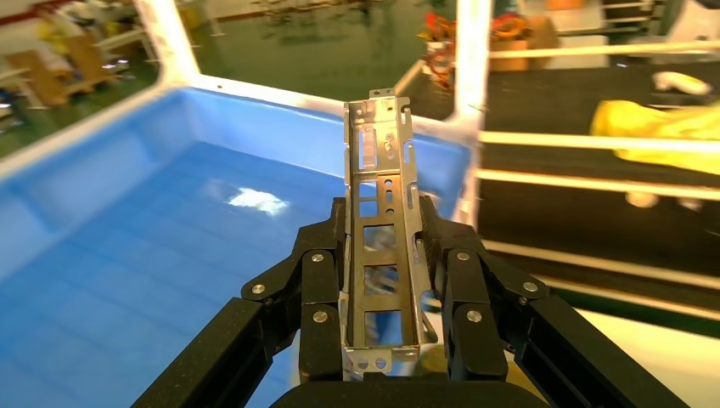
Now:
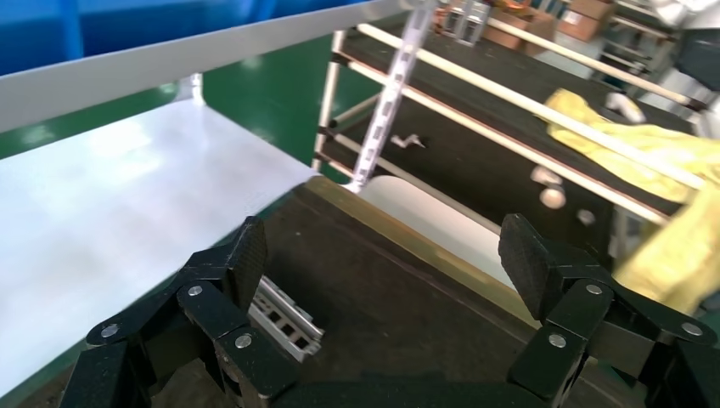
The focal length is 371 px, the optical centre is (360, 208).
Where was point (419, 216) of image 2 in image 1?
hidden
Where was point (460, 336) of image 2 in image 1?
out of view
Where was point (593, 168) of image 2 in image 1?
[685, 176]
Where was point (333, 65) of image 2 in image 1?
hidden
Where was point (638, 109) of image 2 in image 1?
[694, 79]
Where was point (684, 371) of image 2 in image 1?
on the gripper
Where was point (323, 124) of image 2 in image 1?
hidden
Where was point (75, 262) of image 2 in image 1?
out of view
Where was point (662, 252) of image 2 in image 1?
out of view
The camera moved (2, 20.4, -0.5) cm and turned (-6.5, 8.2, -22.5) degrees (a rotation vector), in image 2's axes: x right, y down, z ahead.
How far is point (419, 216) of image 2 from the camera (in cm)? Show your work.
Same point in image 1: hidden, so can't triangulate
Depth by eye ≈ 64.9 cm
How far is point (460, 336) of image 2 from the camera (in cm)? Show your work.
Same point in image 1: out of view, so can't triangulate
Depth by eye ≈ 43.1 cm
